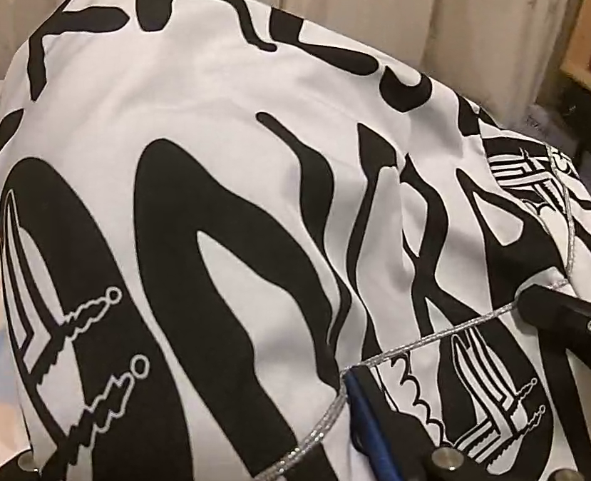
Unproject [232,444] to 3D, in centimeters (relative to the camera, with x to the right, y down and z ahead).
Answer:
(-1.1, 3.9, 7.8)

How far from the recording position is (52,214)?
91mm

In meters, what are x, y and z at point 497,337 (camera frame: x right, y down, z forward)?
(0.077, 0.036, 0.153)

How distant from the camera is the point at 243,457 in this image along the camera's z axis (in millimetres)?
77

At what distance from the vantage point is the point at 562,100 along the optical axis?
1.321m

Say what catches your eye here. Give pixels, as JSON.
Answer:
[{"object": "white garment", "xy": [254, 247]}]

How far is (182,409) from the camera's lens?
3.08 inches

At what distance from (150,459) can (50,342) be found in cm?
3.3

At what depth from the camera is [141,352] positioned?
0.081 metres

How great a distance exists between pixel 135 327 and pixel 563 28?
177.0cm

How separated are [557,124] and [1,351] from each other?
1.759 metres

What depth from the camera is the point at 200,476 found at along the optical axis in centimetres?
7.4

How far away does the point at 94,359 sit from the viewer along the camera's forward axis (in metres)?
0.079

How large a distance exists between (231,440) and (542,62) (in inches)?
70.16

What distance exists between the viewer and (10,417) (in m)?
0.379
